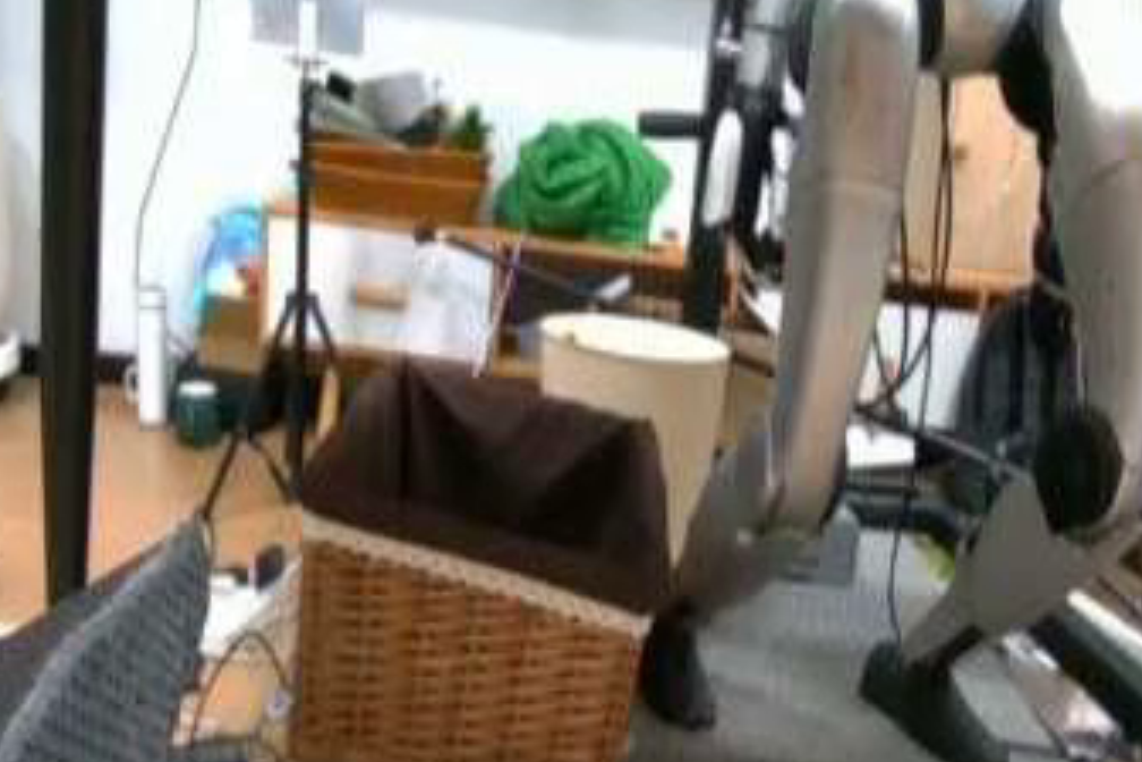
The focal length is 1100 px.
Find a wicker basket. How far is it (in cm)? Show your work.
Position in the image: (463, 692)
Edge pixels: (302, 644), (622, 737)
Apparent span = sqrt((622 - 302)**2 + (737 - 644)**2) = 333 px
True span ~ 28.8 cm
Distance from the camera = focal length * true span / apparent span = 1100 * 28.8 / 333 = 95.1 cm
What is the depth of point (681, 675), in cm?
126.1
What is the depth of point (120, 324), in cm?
260.9
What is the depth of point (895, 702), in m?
1.303
